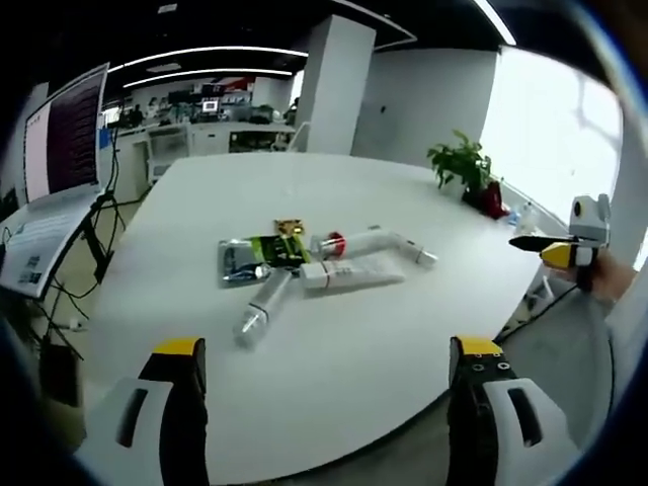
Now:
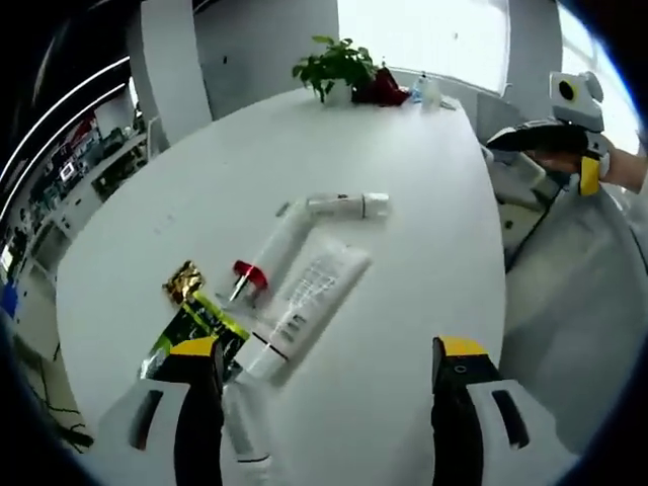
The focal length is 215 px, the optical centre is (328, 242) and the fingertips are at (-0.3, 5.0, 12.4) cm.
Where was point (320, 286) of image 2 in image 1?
[370, 269]
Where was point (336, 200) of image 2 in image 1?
[405, 242]
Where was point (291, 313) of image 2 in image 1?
[348, 267]
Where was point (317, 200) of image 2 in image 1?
[395, 235]
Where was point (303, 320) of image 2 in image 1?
[351, 274]
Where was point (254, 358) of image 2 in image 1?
[313, 270]
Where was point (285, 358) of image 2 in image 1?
[326, 285]
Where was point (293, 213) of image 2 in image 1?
[378, 232]
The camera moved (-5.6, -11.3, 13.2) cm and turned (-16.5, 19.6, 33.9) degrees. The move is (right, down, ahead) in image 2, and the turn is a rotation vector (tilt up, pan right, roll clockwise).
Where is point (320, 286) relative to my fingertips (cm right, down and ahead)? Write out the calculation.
Same point in image 1: (370, 269)
Lens distortion: small
With the camera's turn undone = (370, 269) rotated by (16.5, -19.6, -33.9) degrees = (289, 203)
Disparity in y = 203 - 286 = -83 px
Pixels from centre = 203 - 242 = -39 px
Depth = (focal length × move down - pixels from centre × move ahead) / disparity = (215 × (-11.3) - (-39) × 13.2) / (-83) = (-2429.5 - (-514.8)) / (-83) = -1914.7 / (-83) = 23.1 cm
Right of the camera = (x - centre x) × depth / focal length = (320 - 328) × 23.1 / 215 = -0.9 cm
Down from the camera = (y - centre y) × depth / focal length = (286 - 242) × 23.1 / 215 = 4.7 cm
Offset = (right, down, depth) - fingertips = (-0.9, 4.7, 23.1) - (-0.3, 5.0, 12.4) = (-0.6, -0.3, 10.7) cm
If I closed now, would that point be between the fingertips? no
